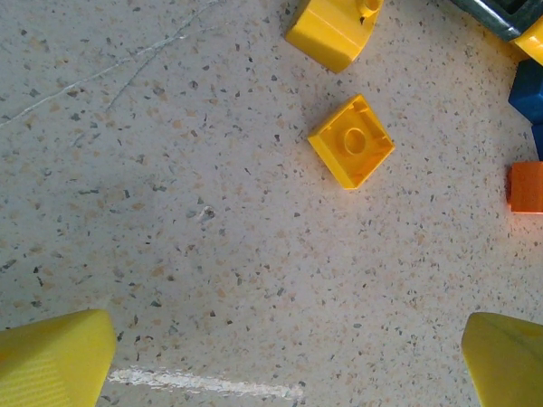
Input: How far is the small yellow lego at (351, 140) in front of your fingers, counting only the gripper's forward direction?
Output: 86 millimeters along the approach axis.
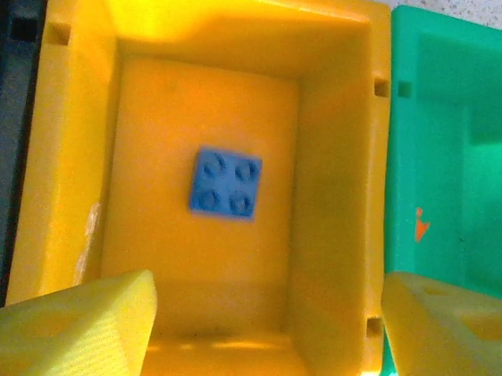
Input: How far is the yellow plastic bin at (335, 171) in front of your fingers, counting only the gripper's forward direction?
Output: 67 millimeters along the approach axis.
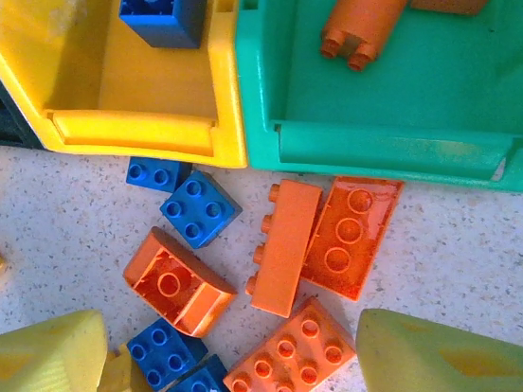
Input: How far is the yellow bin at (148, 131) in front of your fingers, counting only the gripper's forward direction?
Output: 113 millimeters along the approach axis.
